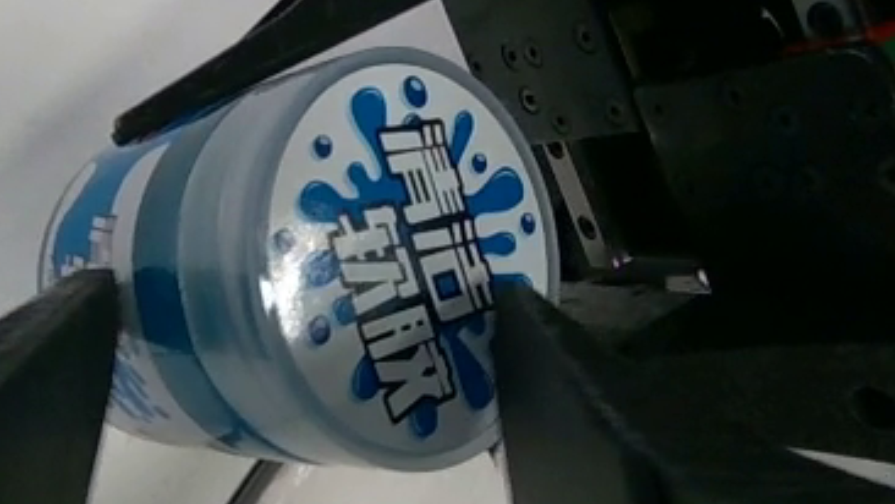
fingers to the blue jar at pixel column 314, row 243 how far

About 0.7 inches.

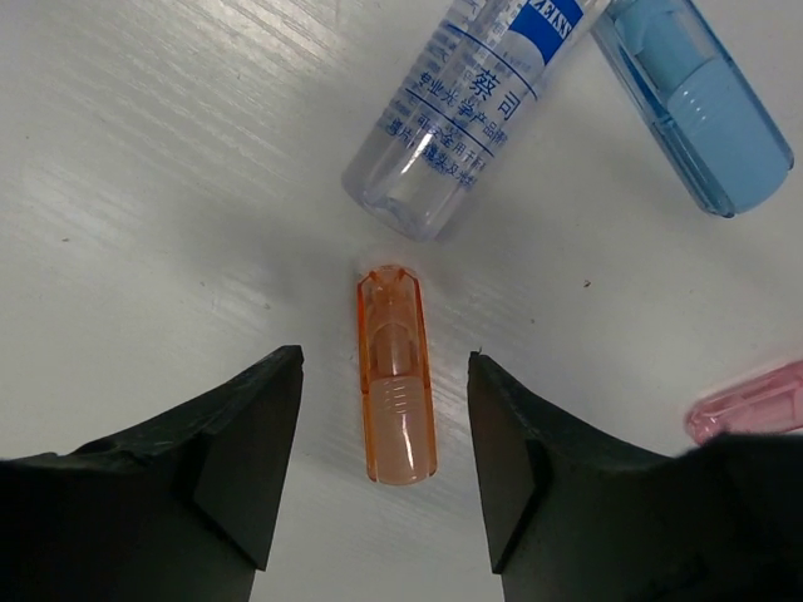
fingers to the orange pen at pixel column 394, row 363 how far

About 0.6 inches.

